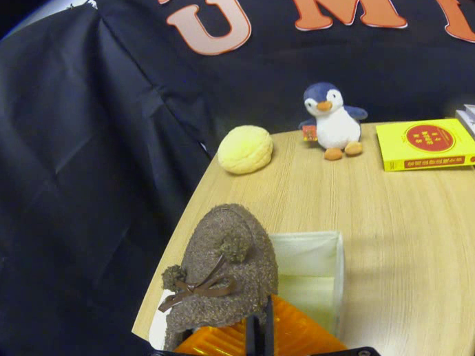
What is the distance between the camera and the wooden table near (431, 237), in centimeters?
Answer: 33.3 cm
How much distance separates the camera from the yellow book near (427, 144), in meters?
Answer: 0.416 m
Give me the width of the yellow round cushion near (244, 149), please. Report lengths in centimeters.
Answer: 15.2 cm
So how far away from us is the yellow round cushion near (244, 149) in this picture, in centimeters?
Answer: 58.1 cm
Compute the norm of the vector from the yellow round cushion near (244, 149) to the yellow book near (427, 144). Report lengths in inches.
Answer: 18.7 in
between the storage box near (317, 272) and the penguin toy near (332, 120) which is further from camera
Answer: the penguin toy
